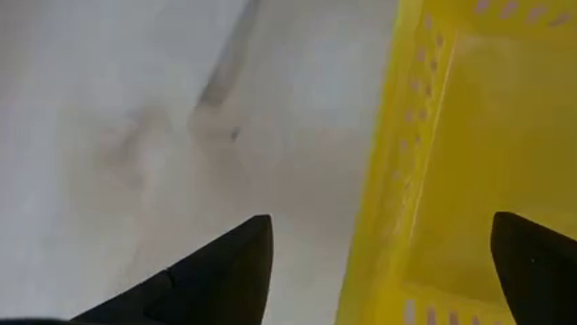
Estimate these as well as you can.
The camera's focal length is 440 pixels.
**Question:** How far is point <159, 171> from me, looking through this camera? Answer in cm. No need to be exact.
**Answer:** 17 centimeters.

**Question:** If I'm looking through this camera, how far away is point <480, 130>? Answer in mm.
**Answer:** 135 millimeters.

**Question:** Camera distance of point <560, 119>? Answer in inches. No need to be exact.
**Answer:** 5 inches.

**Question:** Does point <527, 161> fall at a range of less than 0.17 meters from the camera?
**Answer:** Yep.

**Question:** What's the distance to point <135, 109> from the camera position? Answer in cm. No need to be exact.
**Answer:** 17 centimeters.

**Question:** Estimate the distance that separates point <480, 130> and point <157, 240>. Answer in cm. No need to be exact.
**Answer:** 12 centimeters.

